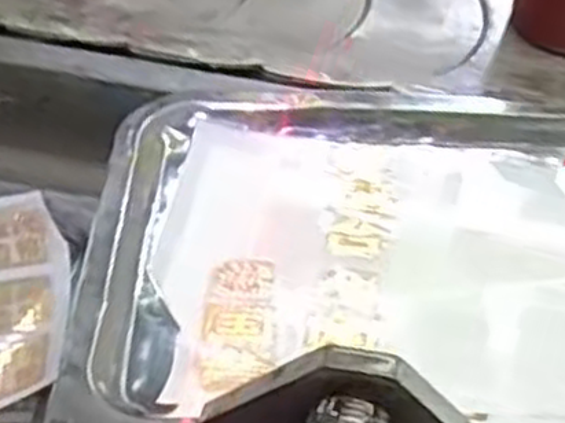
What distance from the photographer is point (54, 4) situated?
1.940ft

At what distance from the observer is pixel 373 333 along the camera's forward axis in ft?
1.269

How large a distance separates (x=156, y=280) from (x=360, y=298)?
0.086 meters

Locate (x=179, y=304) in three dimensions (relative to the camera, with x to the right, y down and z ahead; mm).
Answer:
(-41, 39, 398)

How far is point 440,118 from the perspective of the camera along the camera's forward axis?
1.579ft

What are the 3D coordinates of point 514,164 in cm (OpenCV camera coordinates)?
(11.6, -2.4, 46.5)

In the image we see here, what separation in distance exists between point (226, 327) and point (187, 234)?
56mm

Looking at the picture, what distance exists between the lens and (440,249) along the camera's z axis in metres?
0.418

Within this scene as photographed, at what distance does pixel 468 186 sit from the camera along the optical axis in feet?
1.470

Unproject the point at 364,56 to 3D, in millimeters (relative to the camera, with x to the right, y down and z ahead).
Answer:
(50, -91, 564)

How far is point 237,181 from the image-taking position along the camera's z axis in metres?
0.451

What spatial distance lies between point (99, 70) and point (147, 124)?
0.087 meters

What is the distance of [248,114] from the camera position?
47.9 centimetres

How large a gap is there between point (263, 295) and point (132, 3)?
26.5 cm

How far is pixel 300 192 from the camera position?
0.447m

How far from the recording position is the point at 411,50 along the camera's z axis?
0.572 m
